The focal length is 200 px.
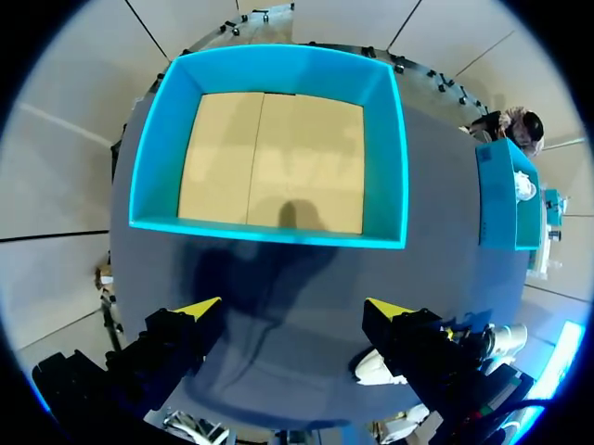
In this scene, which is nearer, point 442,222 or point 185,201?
point 185,201

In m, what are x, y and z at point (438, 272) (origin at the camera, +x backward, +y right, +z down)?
(-0.374, 0.347, 0.109)

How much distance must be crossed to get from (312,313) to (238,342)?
0.173 meters

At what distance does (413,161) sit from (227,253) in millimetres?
435

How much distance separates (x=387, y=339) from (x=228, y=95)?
45.9 cm

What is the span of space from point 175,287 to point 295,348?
0.929 ft

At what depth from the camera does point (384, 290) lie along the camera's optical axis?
366 millimetres

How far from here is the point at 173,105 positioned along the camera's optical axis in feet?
0.797

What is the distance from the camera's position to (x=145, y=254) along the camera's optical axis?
0.338 meters

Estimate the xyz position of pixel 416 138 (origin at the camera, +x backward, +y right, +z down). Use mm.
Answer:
(-362, 283, -207)

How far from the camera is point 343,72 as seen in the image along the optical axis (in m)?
0.254

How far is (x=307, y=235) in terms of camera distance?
0.225 metres

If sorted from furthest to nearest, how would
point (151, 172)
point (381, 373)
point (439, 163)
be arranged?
point (439, 163) > point (381, 373) > point (151, 172)

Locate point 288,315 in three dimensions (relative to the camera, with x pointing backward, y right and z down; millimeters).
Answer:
(-357, -14, 174)

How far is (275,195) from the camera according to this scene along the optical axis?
34.6 cm

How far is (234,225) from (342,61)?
0.316 m

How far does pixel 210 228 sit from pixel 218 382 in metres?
0.428

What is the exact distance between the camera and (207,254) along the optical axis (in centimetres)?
34.6

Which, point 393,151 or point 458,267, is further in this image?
point 458,267

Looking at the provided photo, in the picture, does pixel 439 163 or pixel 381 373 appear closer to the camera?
pixel 381 373

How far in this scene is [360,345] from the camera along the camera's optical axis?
14.48 inches

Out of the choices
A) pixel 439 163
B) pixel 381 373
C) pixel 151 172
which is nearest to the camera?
pixel 151 172

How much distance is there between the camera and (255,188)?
1.128 feet
